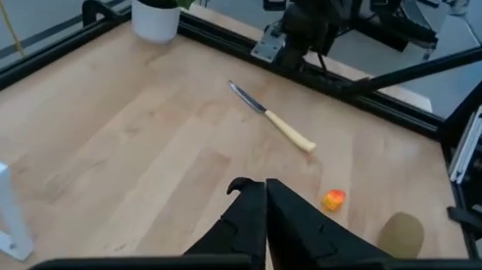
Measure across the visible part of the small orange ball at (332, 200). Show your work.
Actual size ≈ 3.4 cm
Edges: (325, 208), (342, 191)
Size in the image = √((342 - 325)² + (208 - 191)²) = 24 px
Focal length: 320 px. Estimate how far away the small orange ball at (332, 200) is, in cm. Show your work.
Distance = focal length · actual size / size in the image = 320 · 3.4 / 24 = 45.3 cm
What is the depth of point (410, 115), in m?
0.686
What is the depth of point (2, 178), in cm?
23.0
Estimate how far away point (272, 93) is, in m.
0.632
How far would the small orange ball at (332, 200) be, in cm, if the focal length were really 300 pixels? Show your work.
Distance = focal length · actual size / size in the image = 300 · 3.4 / 24 = 42.5 cm
